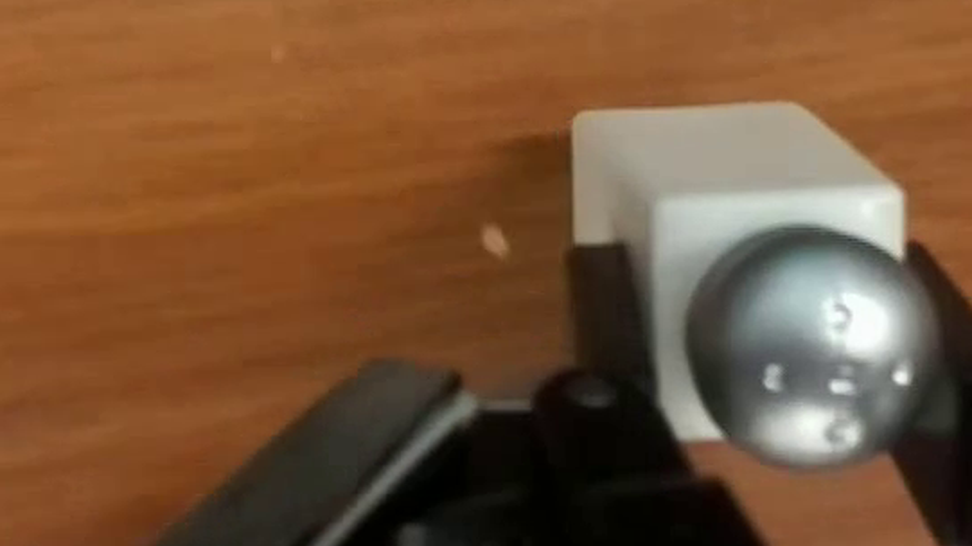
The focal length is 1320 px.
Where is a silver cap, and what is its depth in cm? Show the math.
Location: (812, 347)
Opposite edges: (788, 229), (840, 462)
Size in the image = sqrt((840 - 788)**2 + (462 - 229)**2) = 239 px
Real size ~ 2.6 cm
Depth = focal length * real size / size in the image = 1320 * 2.6 / 239 = 14.4 cm
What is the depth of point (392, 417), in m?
0.117
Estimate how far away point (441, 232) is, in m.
0.226
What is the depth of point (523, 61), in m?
0.221
